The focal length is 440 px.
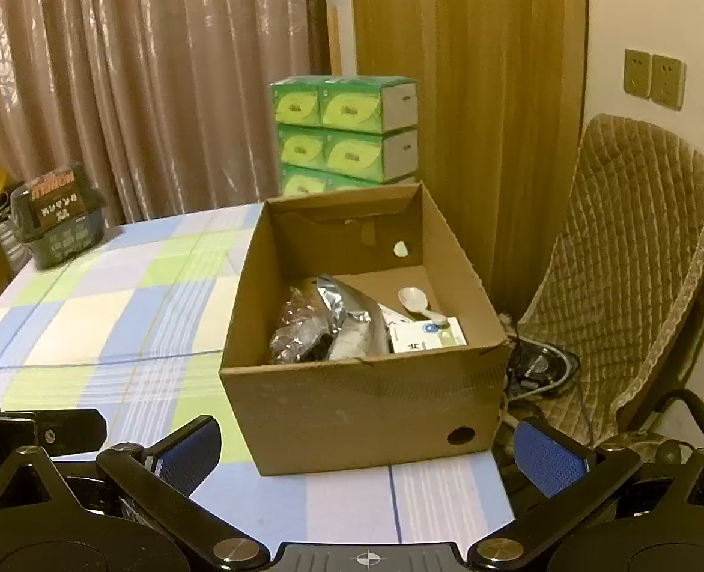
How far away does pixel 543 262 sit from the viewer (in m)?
1.034

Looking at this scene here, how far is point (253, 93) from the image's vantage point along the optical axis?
1477mm

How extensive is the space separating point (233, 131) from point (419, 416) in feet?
4.852

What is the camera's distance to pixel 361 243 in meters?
0.599

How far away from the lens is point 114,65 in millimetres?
1305

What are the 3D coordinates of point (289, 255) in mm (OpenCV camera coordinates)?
(-84, -42, 605)

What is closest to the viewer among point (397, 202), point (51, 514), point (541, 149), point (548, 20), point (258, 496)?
point (51, 514)

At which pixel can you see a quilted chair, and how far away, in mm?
(640, 282), 631 mm

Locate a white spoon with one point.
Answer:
(417, 301)

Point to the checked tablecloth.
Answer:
[87,312]

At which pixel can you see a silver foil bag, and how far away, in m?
(333, 312), 0.435 m

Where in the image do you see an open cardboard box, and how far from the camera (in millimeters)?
(357, 408), 319 millimeters

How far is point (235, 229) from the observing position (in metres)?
0.789

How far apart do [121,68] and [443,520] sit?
1667 mm

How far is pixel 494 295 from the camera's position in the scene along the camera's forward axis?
1068 mm

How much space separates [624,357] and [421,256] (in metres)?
0.408

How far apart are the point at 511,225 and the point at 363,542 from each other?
823 millimetres

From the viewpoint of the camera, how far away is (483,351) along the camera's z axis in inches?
11.75

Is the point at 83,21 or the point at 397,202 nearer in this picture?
the point at 397,202

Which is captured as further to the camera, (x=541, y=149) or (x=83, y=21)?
(x=83, y=21)

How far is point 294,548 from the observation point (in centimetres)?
5.6

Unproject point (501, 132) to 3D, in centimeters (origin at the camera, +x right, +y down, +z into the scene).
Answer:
(30.1, -31.6, 84.9)
